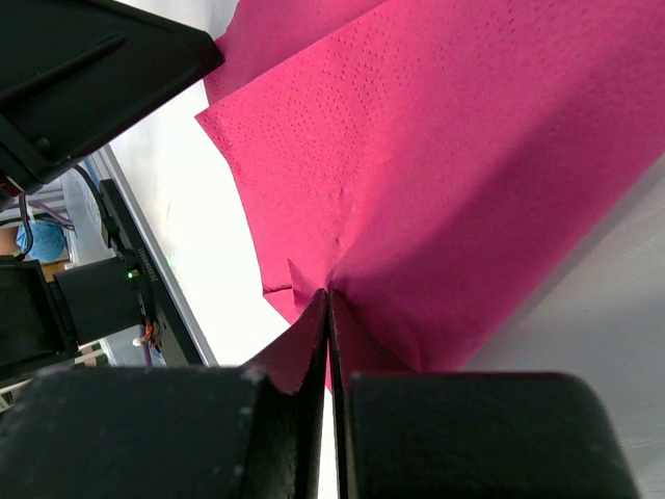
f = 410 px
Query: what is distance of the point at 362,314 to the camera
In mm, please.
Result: 131
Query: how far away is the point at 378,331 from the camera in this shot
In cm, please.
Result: 12.6
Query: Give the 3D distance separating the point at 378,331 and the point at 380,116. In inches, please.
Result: 2.5
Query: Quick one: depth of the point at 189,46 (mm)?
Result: 150
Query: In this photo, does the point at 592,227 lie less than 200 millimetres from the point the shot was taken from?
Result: Yep.
